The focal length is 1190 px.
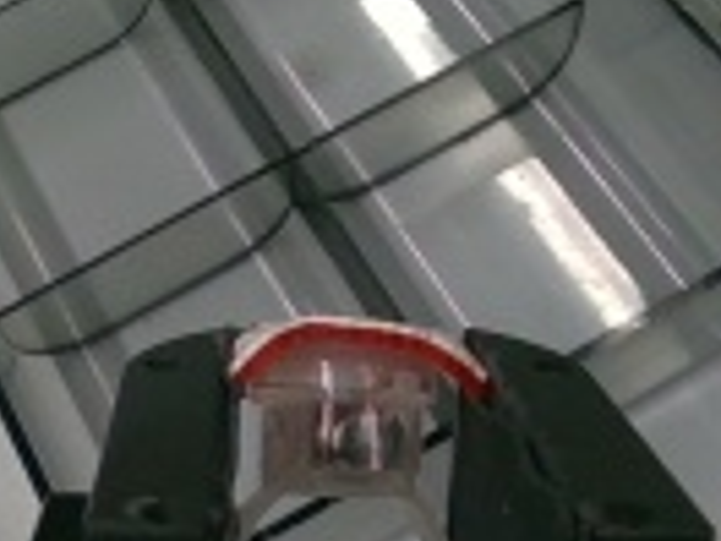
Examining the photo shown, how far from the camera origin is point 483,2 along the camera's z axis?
24.9 cm

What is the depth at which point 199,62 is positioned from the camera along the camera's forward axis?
24.3 centimetres

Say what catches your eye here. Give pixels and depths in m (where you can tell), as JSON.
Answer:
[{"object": "organizer box", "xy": [270, 95], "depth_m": 0.242}, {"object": "plastic ring", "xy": [341, 505]}]

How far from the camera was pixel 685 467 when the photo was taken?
0.208 m

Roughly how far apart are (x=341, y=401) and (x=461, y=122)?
0.147 m

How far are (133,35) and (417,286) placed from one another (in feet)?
0.274

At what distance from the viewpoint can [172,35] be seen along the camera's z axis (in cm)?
24.8

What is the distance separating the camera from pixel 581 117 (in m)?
0.236

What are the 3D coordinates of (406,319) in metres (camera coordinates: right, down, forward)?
(0.008, 0.009, 0.219)

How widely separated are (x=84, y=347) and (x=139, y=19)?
74mm

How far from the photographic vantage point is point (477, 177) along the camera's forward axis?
0.232 meters

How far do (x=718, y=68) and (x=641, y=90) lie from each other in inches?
0.57

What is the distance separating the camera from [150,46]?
249mm

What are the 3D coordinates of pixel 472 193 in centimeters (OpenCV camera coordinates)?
(2.0, -1.4, 23.0)

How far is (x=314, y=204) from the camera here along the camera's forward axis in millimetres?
225
